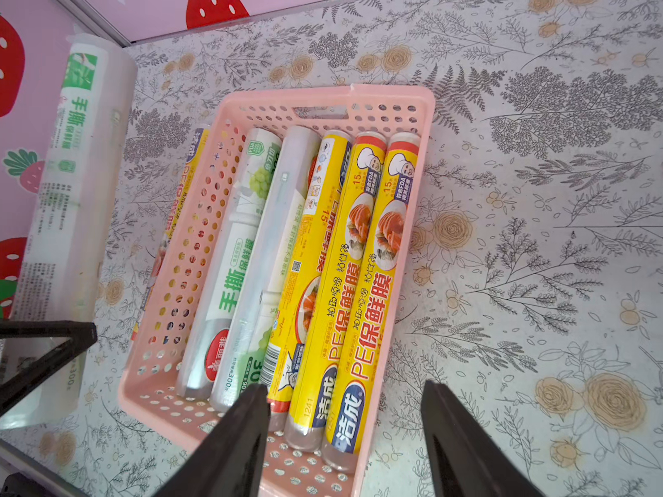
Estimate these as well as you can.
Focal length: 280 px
The forward distance from the fingertips along the tool axis to the pink basket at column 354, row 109 is 268 millimetres.
The gripper, to aim squarely at the pink basket, must move in the image up.
The side-to-side move that centers the gripper on the pink basket is 10 millimetres right.
